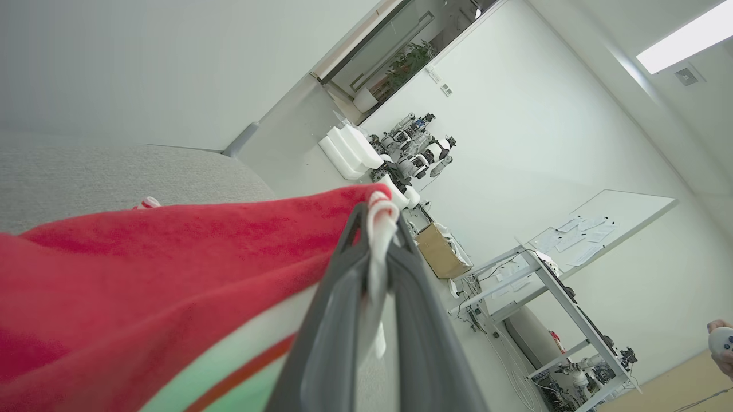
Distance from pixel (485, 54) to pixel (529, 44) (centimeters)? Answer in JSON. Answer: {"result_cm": 43.2}
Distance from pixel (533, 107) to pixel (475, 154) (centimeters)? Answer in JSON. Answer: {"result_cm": 72.9}
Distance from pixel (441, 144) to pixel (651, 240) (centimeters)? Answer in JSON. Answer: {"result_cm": 210.2}
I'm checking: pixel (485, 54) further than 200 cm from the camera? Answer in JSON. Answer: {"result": true}
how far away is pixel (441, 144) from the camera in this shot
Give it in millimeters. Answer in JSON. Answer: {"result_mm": 3043}
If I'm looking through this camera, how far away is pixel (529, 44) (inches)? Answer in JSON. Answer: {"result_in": 111.4}
